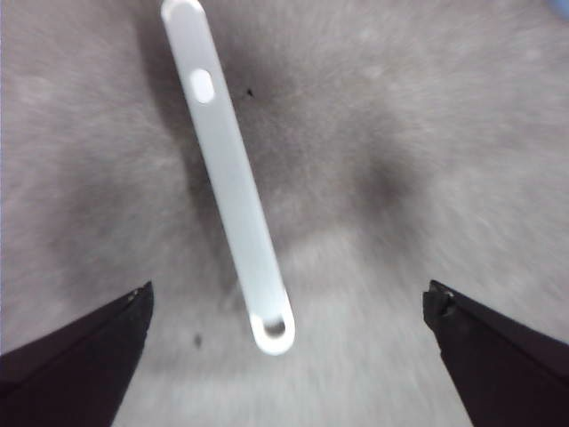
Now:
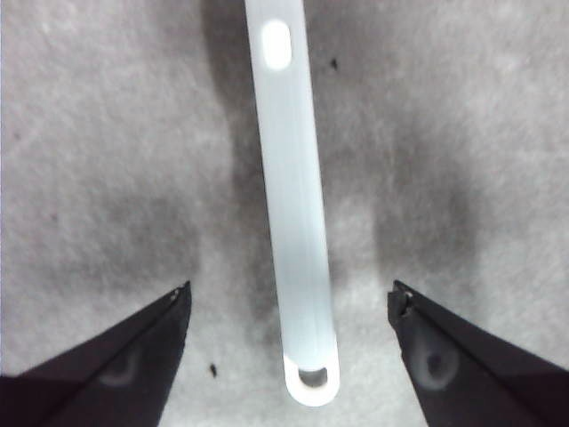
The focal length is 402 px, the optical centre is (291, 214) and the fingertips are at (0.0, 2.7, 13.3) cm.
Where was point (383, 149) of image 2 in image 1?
[297, 147]
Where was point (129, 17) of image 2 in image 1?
[88, 81]
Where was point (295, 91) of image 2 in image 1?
[222, 116]
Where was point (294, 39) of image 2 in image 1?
[214, 79]
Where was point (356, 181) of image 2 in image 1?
[282, 174]
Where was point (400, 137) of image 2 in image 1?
[308, 137]
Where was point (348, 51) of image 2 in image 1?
[258, 81]
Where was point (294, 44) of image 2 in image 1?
[215, 82]
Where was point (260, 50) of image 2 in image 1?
[192, 92]
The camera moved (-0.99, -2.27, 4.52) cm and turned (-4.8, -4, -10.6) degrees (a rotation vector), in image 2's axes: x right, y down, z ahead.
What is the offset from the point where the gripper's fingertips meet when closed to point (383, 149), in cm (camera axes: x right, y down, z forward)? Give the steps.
Match in image 1: (297, 147)
Lens distortion: small
Without the rotation = (297, 147) rotated by (4.8, 4, 10.6) degrees = (341, 117)
Shift in x = 341 - 383 = -42 px
Pixels from centre = 341 - 291 = 50 px
Depth = (focal length * move right - pixels from centre * move ahead) / shift = (402 * (-0.99) - 50 * 4.52) / (-42) = (-397.98 - 226) / (-42) = -623.98 / (-42) = 14.9 cm
Right of the camera = (x - centre x) * depth / focal length = (383 - 291) * 14.9 / 402 = 3.4 cm
Down from the camera = (y - centre y) * depth / focal length = (149 - 214) * 14.9 / 402 = -2.4 cm
From the fingertips = (right, down, depth) - fingertips = (3.4, -2.4, 14.9) - (0.0, 2.7, 13.3) = (3.4, -5.1, 1.6) cm
If I closed now, would that point be between the fingertips? no
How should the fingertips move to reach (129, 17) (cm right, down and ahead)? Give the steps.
Match in image 1: (88, 81)
Lens distortion: small, but there's too little parallax to triangulate reliably
Depth: about 15.1 cm
Right of the camera = (x - centre x) * depth / focal length = (129 - 291) * 15.1 / 402 = -6.1 cm
Down from the camera = (y - centre y) * depth / focal length = (17 - 214) * 15.1 / 402 = -7.4 cm
From the fingertips = (right, down, depth) - fingertips = (-6.1, -7.4, 15.1) - (0.0, 2.7, 13.3) = (-6.1, -10.1, 1.8) cm
If I closed now, would that point be between the fingertips? no
